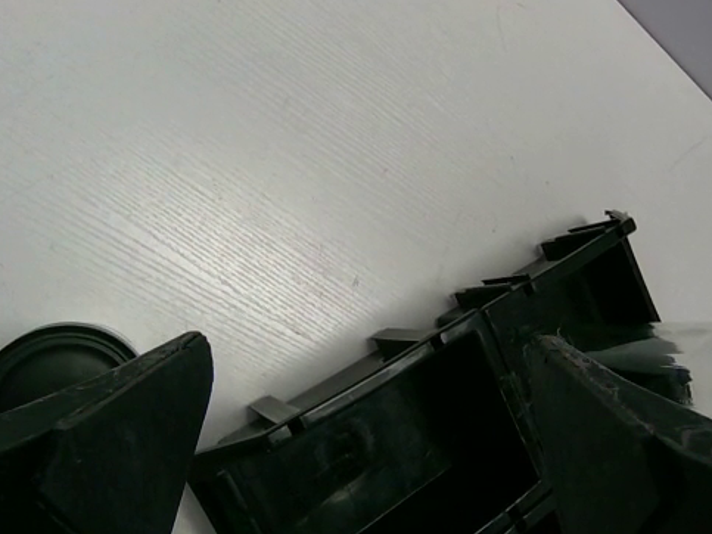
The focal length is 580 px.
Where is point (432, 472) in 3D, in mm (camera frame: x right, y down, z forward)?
(53, 141, 390)

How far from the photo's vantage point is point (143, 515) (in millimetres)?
112

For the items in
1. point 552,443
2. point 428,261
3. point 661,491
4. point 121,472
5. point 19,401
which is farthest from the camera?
point 428,261

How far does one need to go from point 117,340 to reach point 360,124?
0.207 metres

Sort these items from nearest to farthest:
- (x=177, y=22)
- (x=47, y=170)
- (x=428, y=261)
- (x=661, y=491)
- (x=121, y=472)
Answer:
(x=661, y=491) → (x=121, y=472) → (x=47, y=170) → (x=177, y=22) → (x=428, y=261)

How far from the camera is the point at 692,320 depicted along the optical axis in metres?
0.509

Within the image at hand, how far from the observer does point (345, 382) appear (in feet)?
1.101

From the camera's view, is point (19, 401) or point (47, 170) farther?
point (47, 170)

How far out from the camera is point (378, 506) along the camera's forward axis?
0.374 m

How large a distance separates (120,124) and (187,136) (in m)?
0.037

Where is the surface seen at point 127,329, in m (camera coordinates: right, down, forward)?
(-0.128, 0.035, 0.331)

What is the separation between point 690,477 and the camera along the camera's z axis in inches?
2.61

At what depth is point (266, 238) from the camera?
36.7 centimetres

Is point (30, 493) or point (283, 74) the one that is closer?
point (30, 493)

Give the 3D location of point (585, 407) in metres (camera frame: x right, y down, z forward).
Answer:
(0.043, 0.026, 0.104)

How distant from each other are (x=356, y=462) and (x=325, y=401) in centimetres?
10.1

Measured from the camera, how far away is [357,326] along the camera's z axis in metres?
0.384

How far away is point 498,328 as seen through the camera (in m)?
0.338

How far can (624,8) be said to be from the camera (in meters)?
0.511

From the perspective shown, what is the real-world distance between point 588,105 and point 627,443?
459 millimetres

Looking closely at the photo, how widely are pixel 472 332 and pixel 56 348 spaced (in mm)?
227

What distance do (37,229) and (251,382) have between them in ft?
0.474

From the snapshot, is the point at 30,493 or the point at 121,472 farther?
the point at 121,472
